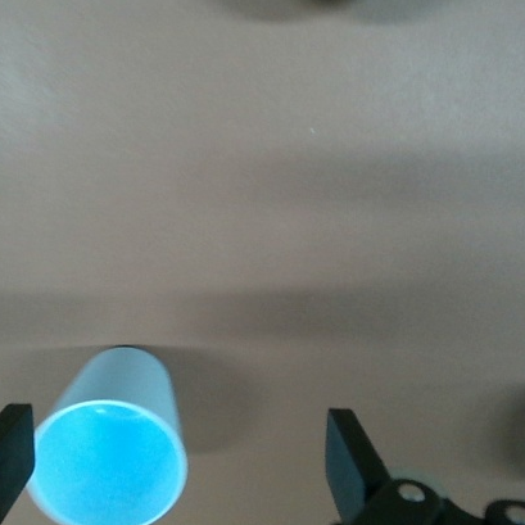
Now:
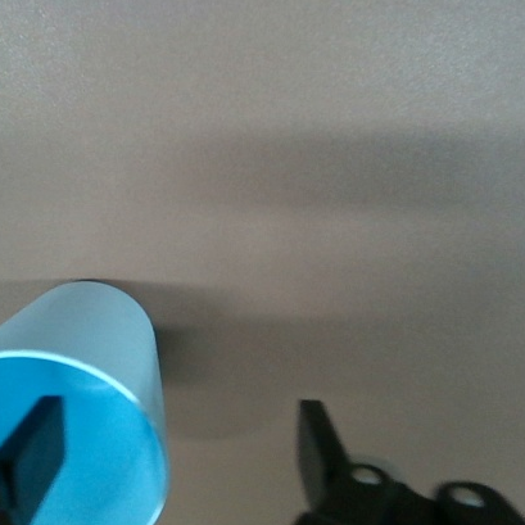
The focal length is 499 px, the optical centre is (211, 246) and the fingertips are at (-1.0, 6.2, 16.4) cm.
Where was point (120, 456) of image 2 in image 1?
[150, 462]
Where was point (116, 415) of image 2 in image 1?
[147, 434]
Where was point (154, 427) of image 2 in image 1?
[177, 442]
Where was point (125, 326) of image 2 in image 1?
[153, 376]
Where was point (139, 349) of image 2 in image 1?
[166, 395]
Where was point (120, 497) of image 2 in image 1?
[150, 489]
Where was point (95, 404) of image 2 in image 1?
[132, 429]
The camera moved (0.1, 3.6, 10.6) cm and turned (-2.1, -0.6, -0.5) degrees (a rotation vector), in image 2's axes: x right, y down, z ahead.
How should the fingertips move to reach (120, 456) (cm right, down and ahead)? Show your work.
Same point in image 1: (150, 462)
Lens distortion: small
Corrected for the turn = (150, 462) rotated by (2.1, 0.6, 0.5) degrees = (154, 440)
Disparity in x = 154 − 120 = 34 px
Pixels from centre = 154 − 211 = -57 px
Depth = (focal length × move right − pixels from centre × move ahead) ÷ disparity = (499 × 0.1 − (-57) × 10.6) ÷ 34 = (49.9 − (-604.2)) ÷ 34 = 654.1 ÷ 34 = 19.2 cm
Right of the camera = (x − centre x) × depth ÷ focal length = (120 − 211) × 19.2 ÷ 499 = -3.5 cm
Down from the camera = (y − centre y) × depth ÷ focal length = (456 − 246) × 19.2 ÷ 499 = 8.1 cm
Offset = (right, down, depth) − fingertips = (-3.5, 8.1, 19.2) − (-1.0, 6.2, 16.4) = (-2.5, 1.9, 2.8) cm
Between the fingers? no
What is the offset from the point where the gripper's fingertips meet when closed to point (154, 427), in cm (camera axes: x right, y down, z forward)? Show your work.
Same point in image 1: (177, 442)
Lens distortion: small, but there's too little parallax to triangulate reliably
Depth by eye ≈ 13.4 cm
Right of the camera = (x − centre x) × depth ÷ focal length = (154 − 211) × 13.4 ÷ 499 = -1.5 cm
Down from the camera = (y − centre y) × depth ÷ focal length = (427 − 246) × 13.4 ÷ 499 = 4.9 cm
Offset = (right, down, depth) − fingertips = (-1.5, 4.9, 13.4) − (-1.0, 6.2, 16.4) = (-0.5, -1.3, -3.0) cm
Between the fingers? maybe
